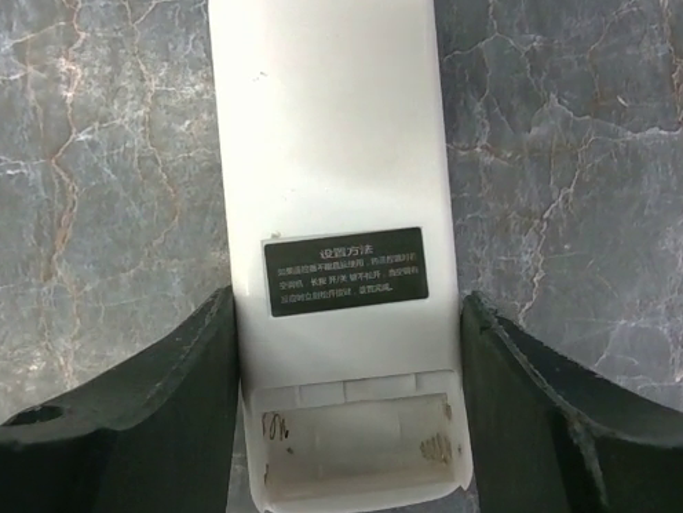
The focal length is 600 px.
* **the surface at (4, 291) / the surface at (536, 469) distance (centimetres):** 13.3
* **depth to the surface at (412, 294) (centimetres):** 14.0
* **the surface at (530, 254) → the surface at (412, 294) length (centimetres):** 4.2
